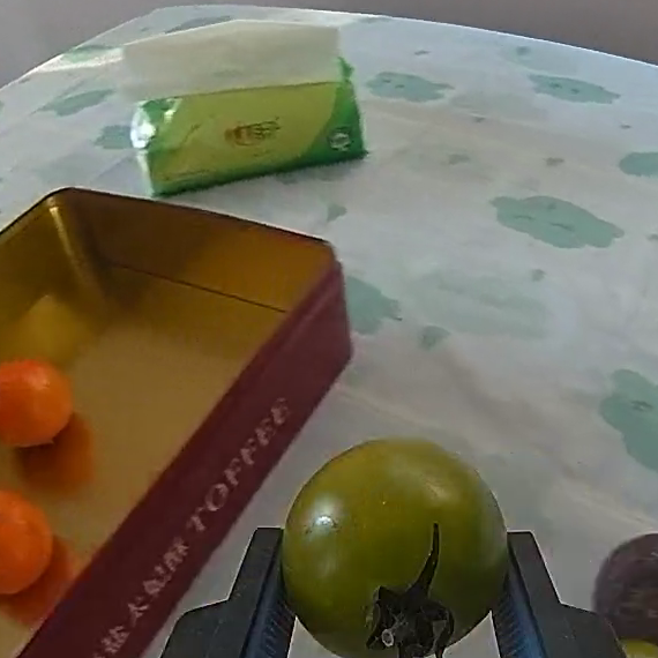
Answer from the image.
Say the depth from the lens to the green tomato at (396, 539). Approx. 9.7 cm.
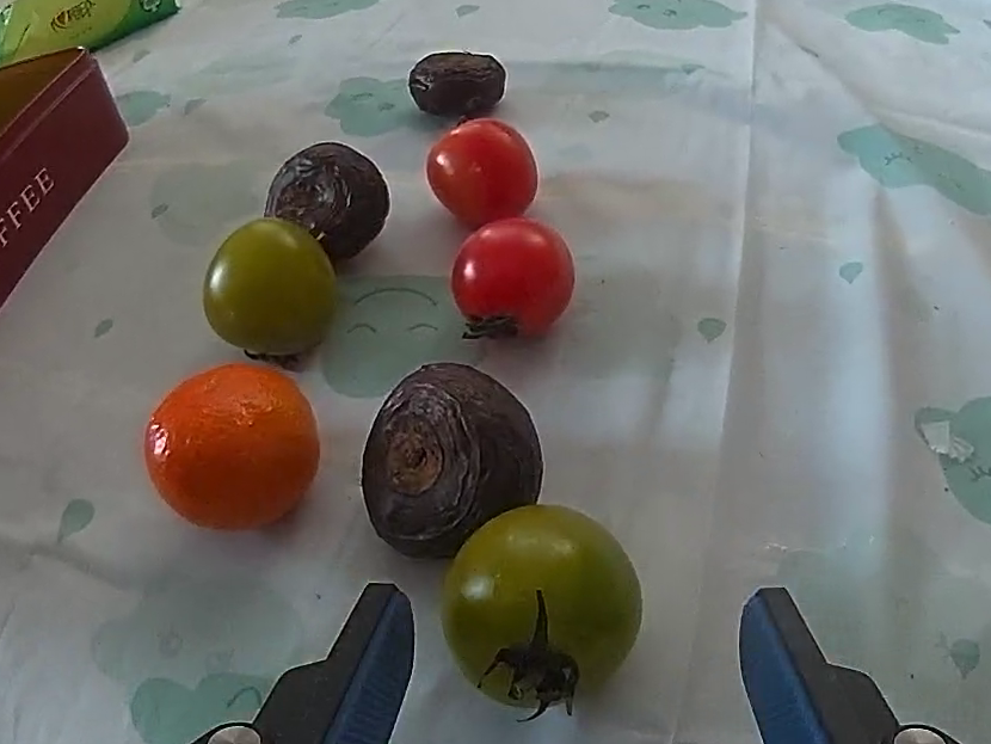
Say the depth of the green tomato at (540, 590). Approx. 11.6 cm.
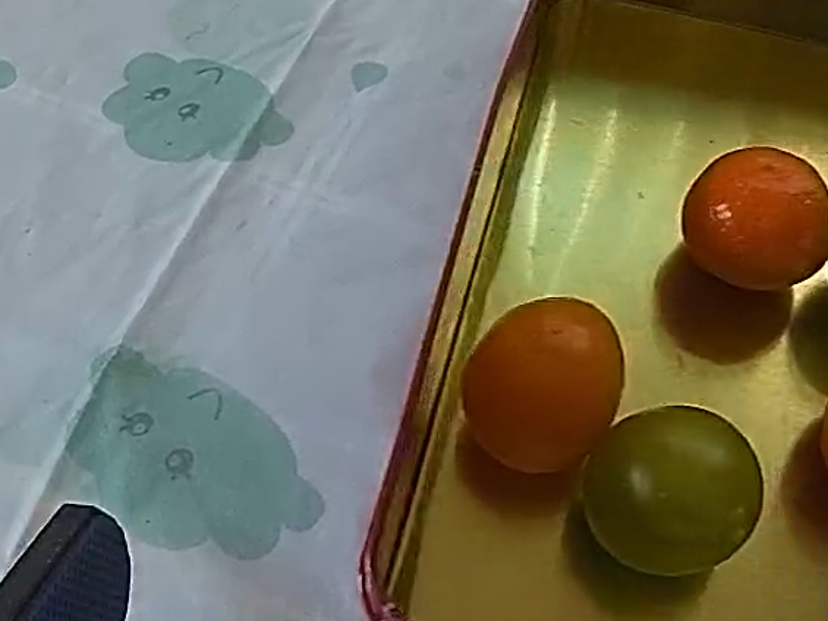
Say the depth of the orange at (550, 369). Approx. 18.8 cm.
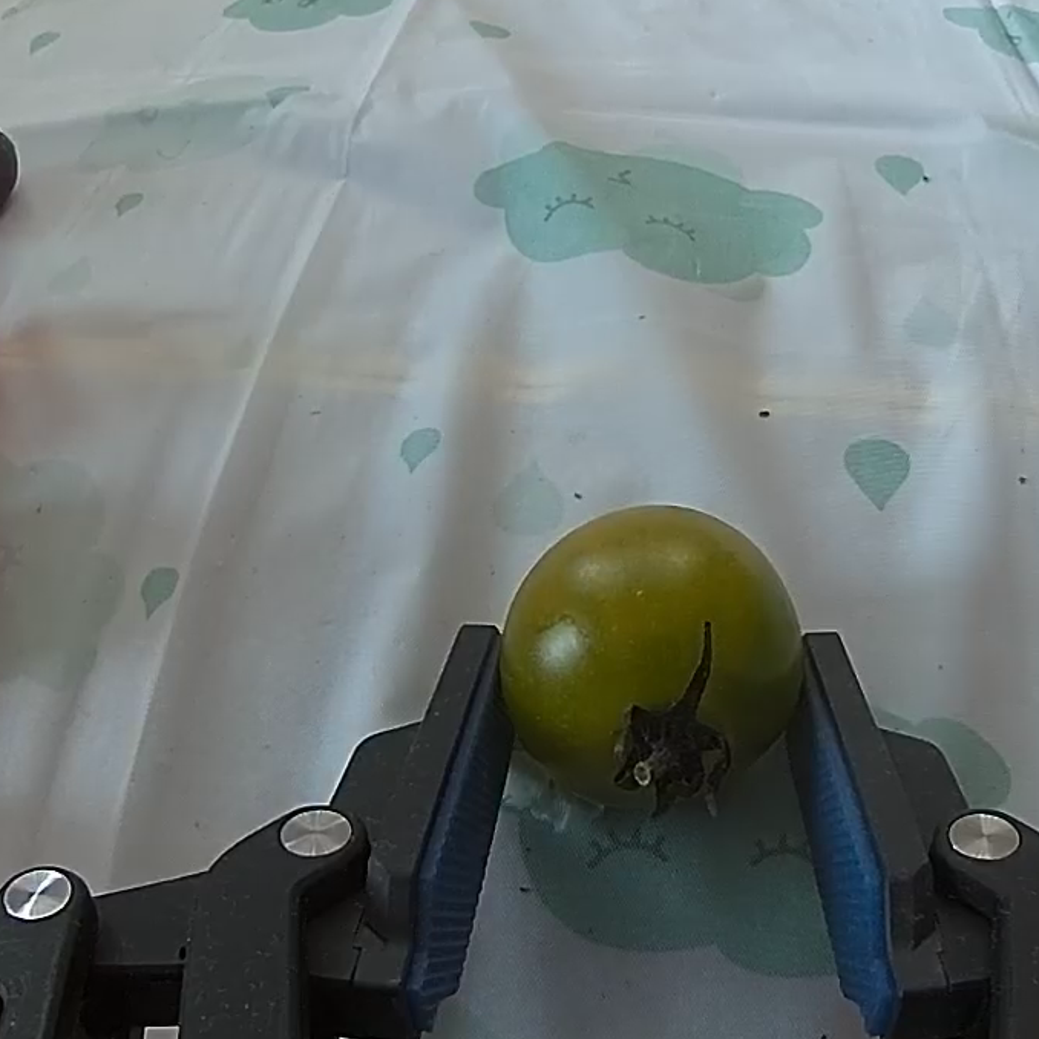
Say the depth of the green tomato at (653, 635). Approx. 9.9 cm.
